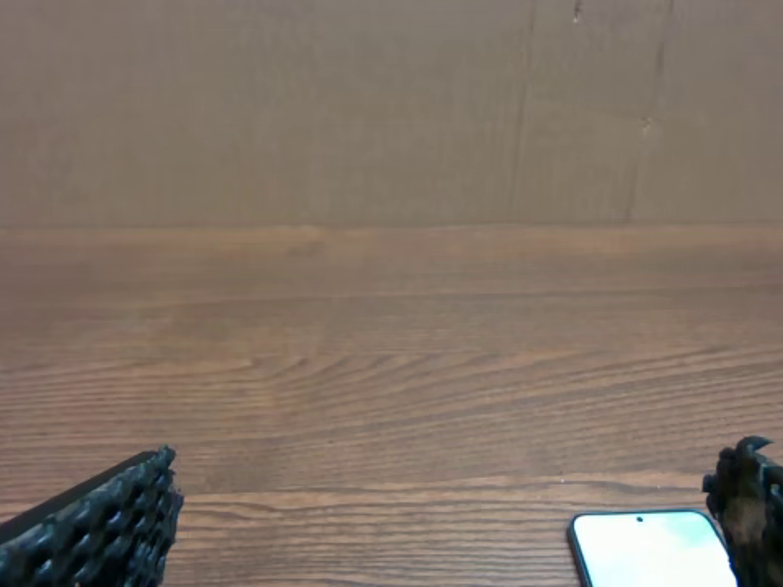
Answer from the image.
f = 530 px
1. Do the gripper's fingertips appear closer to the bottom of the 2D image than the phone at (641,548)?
No.
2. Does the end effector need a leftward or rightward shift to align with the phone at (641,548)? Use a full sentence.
The phone at (641,548) is positioned to the gripper's right.
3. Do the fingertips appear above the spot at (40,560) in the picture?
Yes.
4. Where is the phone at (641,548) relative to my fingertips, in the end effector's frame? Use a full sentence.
Measured from the fingertips in the tool frame, the phone at (641,548) lies 10.5 cm right, 15.6 cm down and 10.8 cm forward.
